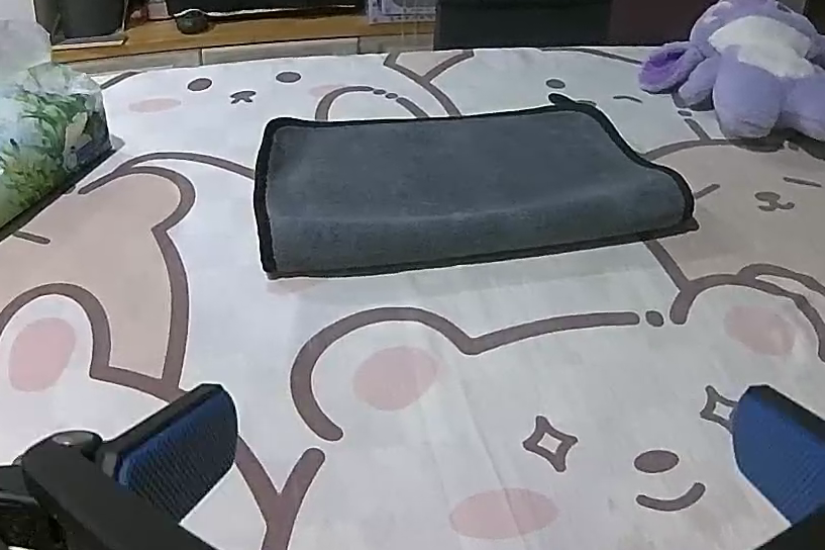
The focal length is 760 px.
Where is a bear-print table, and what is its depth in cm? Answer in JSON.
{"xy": [488, 389], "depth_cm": 40.6}
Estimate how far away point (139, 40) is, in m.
2.096
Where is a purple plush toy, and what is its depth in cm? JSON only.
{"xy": [760, 81], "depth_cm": 65.2}
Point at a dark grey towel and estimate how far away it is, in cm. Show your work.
Position in the image: (457, 187)
Opposite edges: (252, 202), (671, 168)
Apparent size = √((671 − 252)² + (202 − 168)²) = 420 px
Physical size ≈ 30.6 cm
Distance = focal length × physical size / apparent size = 760 × 30.6 / 420 = 55.4 cm
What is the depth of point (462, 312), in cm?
45.5
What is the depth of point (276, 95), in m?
0.682
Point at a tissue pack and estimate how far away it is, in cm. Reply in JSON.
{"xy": [3, 147], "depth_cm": 46.1}
